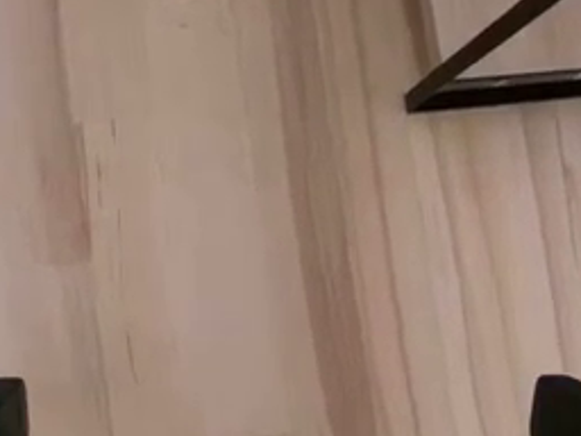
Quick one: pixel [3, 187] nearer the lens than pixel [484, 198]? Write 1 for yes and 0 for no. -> 1
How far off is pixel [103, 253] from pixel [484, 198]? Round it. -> The Euclidean distance from pixel [484, 198] to pixel [103, 253] measures 9 inches.
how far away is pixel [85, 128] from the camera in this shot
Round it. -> Seen from the camera, pixel [85, 128] lies at a depth of 15 inches.
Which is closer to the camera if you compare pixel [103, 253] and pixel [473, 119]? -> Pixel [103, 253] and pixel [473, 119] differ in depth, and the closer of them is pixel [103, 253].
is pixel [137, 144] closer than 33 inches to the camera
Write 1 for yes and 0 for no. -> 1
